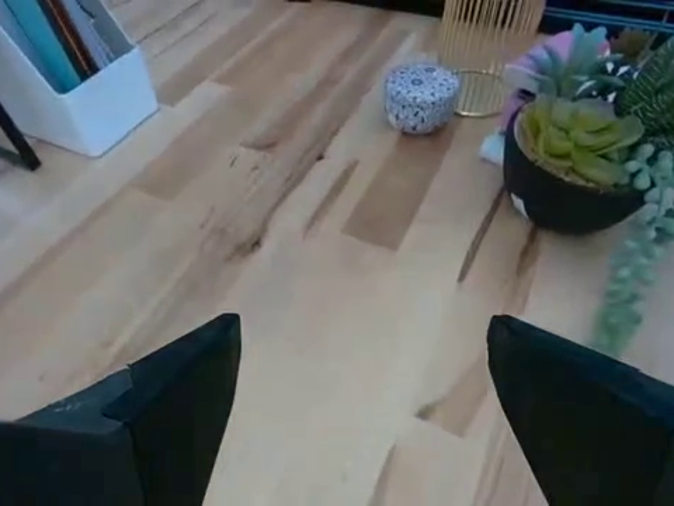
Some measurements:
Q1. the surface at <32, 55> or the surface at <223, 338> nearer to camera
Tell me briefly.
A1. Closer: the surface at <223, 338>

Q2. Looking at this photo, what's the depth of the surface at <289, 321>? Measure in cm. Tell me briefly.
A2. I'd say 29.6 cm.

Q3. Report the depth value at the holder at <490, 28>. Measure in cm. Tell me briefly.
A3. Maybe 44.1 cm.

